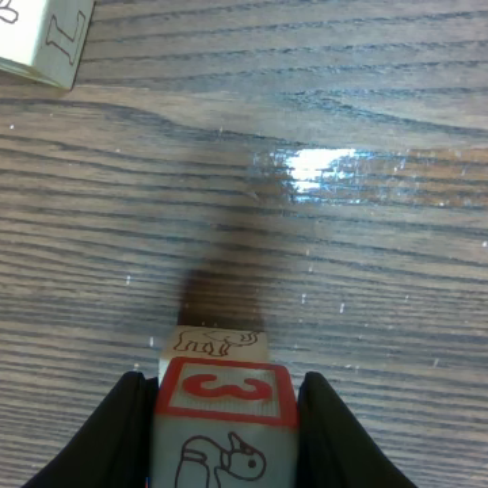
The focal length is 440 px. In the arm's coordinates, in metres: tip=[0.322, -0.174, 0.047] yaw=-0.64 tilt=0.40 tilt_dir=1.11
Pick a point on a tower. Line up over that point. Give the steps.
Tower: at (224, 391)
Spot straight below the gripper: (207, 400)
Offset right in the picture ≈ 0.003 m
Offset up in the picture ≈ 0.004 m
Picture right, in the arm's axes = (cos(yaw), sin(yaw)) = (cos(-0.64), sin(-0.64)) = (0.802, -0.597)
Picture up, in the arm's axes = (-sin(yaw), cos(yaw)) = (0.597, 0.802)
Move = offset right × picture right + offset up × picture up = 0.003 × (0.802, -0.597) + 0.004 × (0.597, 0.802) = (0.005, 0.001) m
Goal = tip + move = (0.322, -0.174) + (0.005, 0.001) = (0.327, -0.173) m
Distance to move = √(0.005² + 0.001²) = 0.005 m
Lined up to begin with (within 0.02 m)? 0.005 < 0.02, so yes
